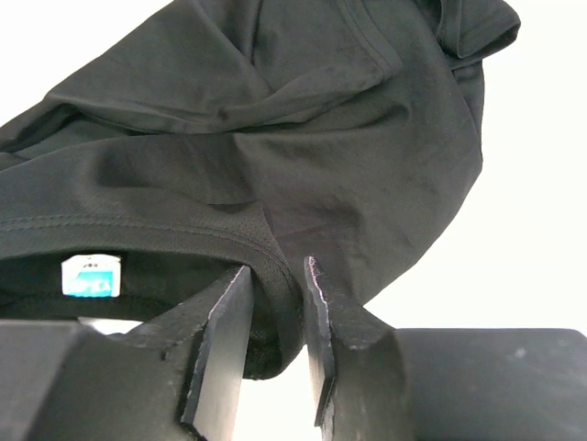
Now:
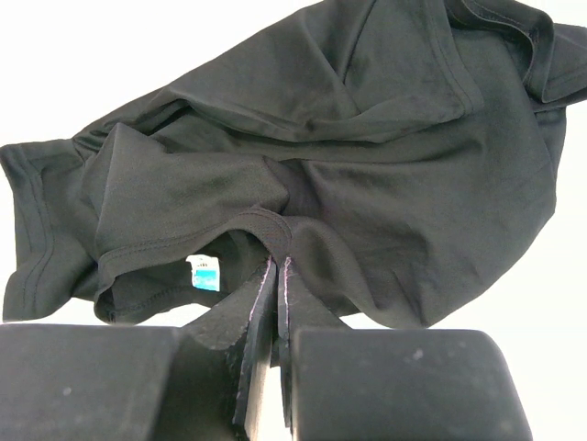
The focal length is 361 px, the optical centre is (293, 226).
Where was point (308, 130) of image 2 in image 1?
[221, 120]
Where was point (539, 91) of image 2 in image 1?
[454, 46]
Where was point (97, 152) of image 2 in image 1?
out of view
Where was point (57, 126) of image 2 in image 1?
out of view
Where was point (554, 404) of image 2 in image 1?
hidden
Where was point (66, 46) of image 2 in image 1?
out of view
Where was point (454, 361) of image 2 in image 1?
on the gripper
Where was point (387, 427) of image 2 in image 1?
on the gripper
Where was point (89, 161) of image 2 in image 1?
out of view
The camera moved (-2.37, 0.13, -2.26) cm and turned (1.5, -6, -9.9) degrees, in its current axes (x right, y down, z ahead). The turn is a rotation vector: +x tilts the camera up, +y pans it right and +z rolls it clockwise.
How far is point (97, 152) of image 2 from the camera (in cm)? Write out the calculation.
Same point in image 1: out of view, so can't triangulate
Depth by eye ~ 28.8 cm
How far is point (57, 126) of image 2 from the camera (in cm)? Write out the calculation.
Same point in image 1: out of view, so can't triangulate
Depth by eye ~ 30.7 cm
